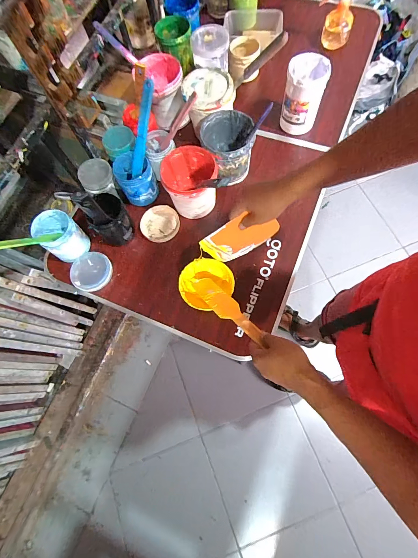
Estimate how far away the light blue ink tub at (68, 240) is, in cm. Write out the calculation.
Opposite edges: (38, 214), (81, 255)
Physical span parallel to the image plane: about 14.1 cm
Span in the image = sqrt((81 - 38)^2 + (255 - 214)^2) = 59 px
Focal length: about 280 px
Distance from the camera = focal length * physical span / span in the image = 280 * 14.1 / 59 = 66.9 cm
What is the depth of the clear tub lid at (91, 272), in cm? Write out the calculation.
Opposite edges: (69, 272), (112, 272)
Physical span parallel to the image plane: about 10.4 cm
Span in the image = 112 - 69 = 43 px
Distance from the camera = focal length * physical span / span in the image = 280 * 10.4 / 43 = 67.7 cm
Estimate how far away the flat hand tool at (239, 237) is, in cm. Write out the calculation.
Opposite edges: (212, 258), (275, 219)
Physical span parallel to the image plane: about 14.8 cm
Span in the image = sqrt((275 - 212)^2 + (258 - 219)^2) = 74 px
Distance from the camera = focal length * physical span / span in the image = 280 * 14.8 / 74 = 56.0 cm
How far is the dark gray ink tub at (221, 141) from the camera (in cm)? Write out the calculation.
Opposite edges: (230, 110), (230, 186)
Physical span parallel to the image plane: about 19.1 cm
Span in the image = 186 - 110 = 76 px
Distance from the camera = focal length * physical span / span in the image = 280 * 19.1 / 76 = 70.4 cm
